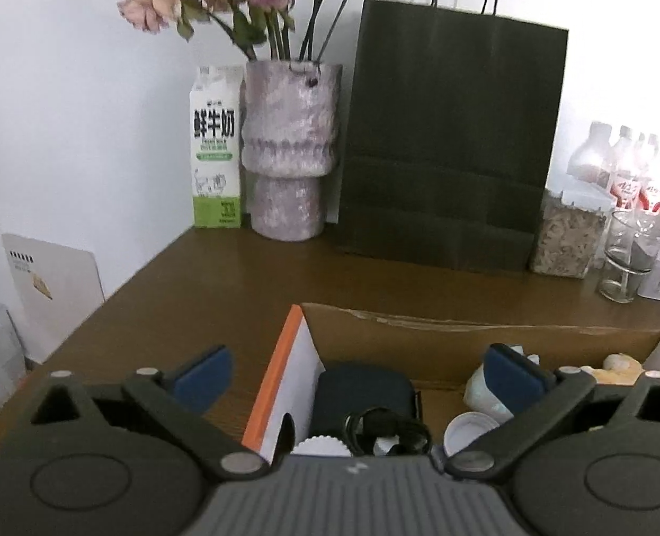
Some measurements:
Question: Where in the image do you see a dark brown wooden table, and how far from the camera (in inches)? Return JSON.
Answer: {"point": [214, 277], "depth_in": 17.7}

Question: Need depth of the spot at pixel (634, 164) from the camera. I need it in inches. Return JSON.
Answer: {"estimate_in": 17.6}

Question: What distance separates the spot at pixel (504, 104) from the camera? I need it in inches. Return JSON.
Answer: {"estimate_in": 15.7}

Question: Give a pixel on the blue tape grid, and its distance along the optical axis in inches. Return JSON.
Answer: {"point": null, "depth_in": null}

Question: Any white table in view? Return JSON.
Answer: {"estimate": false}

